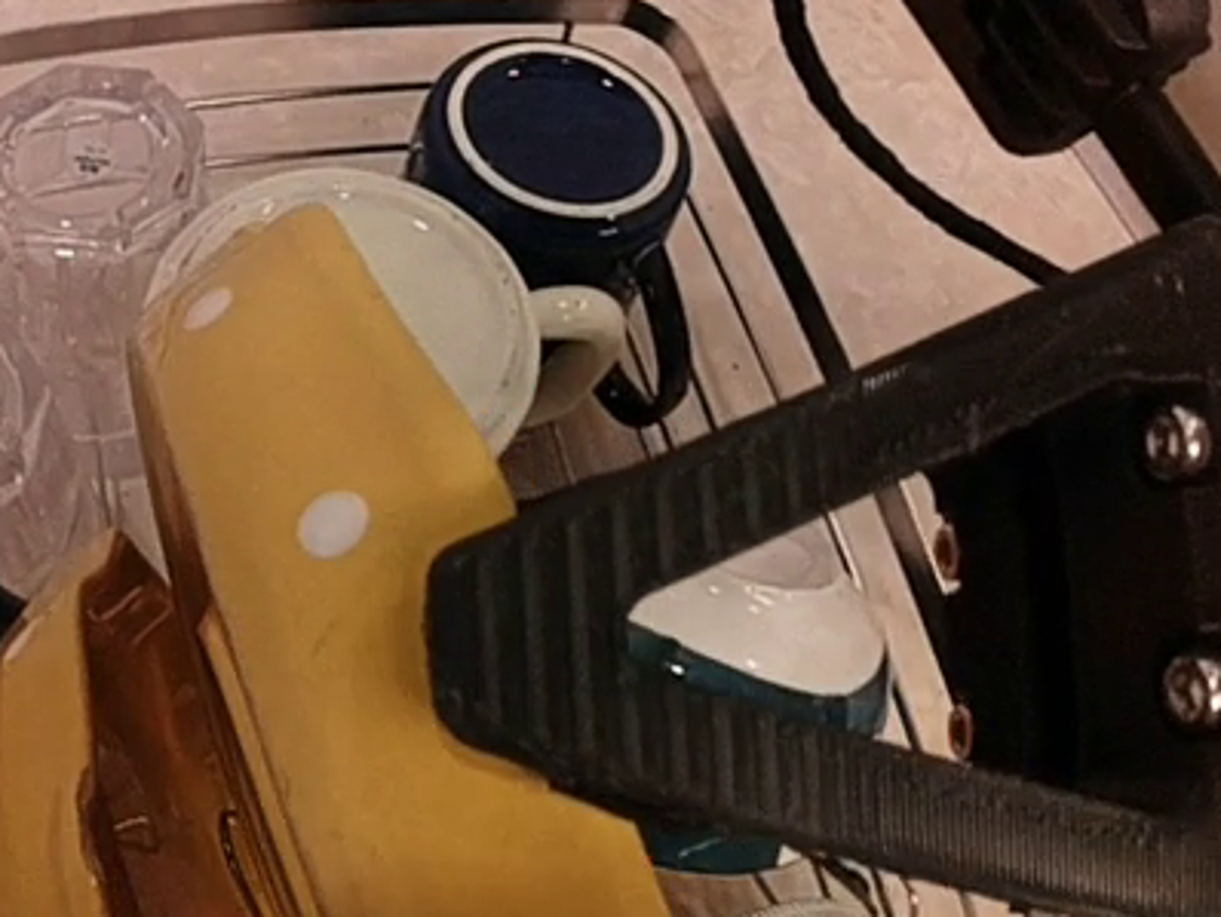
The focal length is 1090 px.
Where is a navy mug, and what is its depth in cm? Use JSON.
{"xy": [550, 142], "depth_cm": 29.9}
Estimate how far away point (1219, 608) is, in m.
0.081
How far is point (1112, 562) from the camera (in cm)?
9.0
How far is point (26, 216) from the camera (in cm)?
24.2
